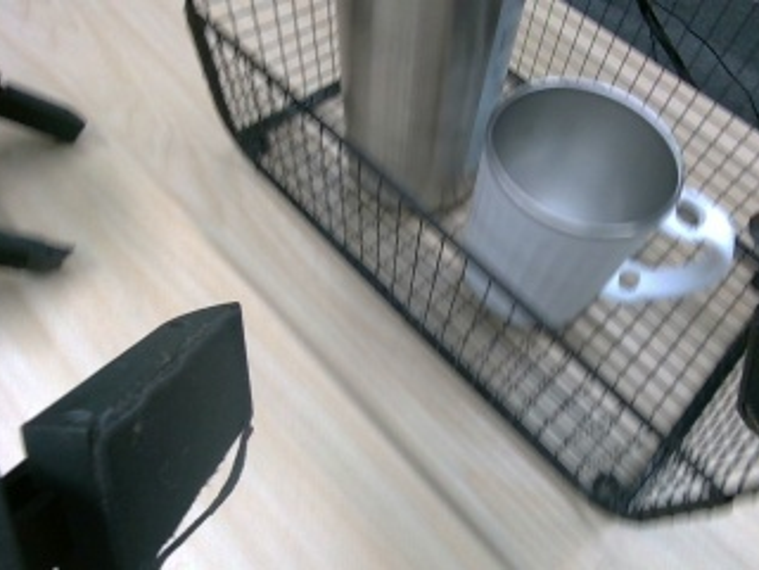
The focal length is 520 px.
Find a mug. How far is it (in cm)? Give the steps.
Pixel: (594, 124)
Edge pixels: (488, 272), (678, 145)
Size in the image = √((678 − 488)² + (272 − 145)²) = 229 px
True size ≈ 10.1 cm
Depth = focal length × true size ÷ size in the image = 520 × 10.1 ÷ 229 = 22.9 cm
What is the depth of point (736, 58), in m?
1.507
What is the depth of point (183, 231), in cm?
30.5
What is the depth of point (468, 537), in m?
0.243
